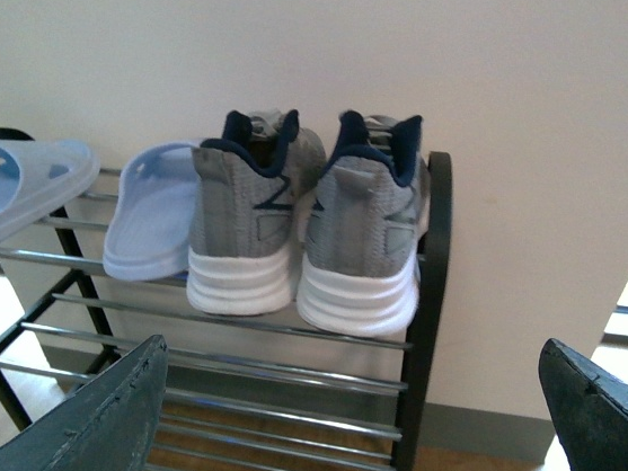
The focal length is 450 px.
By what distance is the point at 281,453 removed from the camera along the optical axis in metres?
0.754

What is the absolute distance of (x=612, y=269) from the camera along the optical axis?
0.494 meters

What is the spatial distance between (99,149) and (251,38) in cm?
23.4

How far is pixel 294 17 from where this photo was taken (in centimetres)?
42.6

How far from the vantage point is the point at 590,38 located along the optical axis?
1.284 ft

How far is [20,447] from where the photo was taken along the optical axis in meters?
0.065

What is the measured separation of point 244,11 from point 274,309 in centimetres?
29.1

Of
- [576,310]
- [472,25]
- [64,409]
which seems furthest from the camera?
[576,310]

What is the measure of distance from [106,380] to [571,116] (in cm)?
46.8

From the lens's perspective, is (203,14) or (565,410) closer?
(565,410)

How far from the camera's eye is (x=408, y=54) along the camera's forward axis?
424mm

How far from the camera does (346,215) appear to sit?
0.902ft

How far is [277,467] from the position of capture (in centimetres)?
73.8

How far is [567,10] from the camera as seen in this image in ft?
1.261

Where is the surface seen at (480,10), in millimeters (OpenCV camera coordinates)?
(147, -198, 397)

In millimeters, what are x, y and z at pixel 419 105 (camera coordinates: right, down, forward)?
(104, -128, 444)

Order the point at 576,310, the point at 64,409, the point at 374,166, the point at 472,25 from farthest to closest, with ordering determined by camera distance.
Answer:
the point at 576,310 → the point at 472,25 → the point at 374,166 → the point at 64,409

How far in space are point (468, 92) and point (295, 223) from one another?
224 millimetres

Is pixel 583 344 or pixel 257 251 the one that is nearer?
pixel 257 251

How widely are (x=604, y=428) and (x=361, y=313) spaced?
0.213m

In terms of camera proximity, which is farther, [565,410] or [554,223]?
[554,223]

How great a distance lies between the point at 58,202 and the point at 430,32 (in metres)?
0.385

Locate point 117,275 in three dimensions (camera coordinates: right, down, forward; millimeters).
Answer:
(-157, 32, 359)
